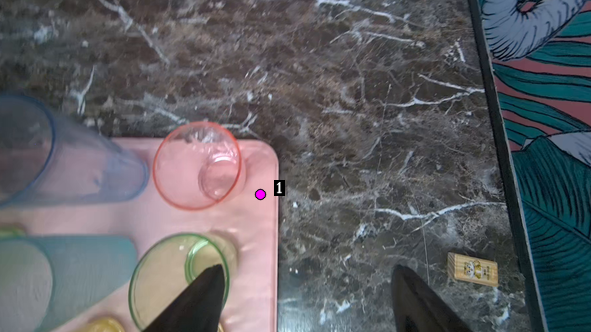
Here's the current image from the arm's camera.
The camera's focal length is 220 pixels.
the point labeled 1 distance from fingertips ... 21.9 centimetres
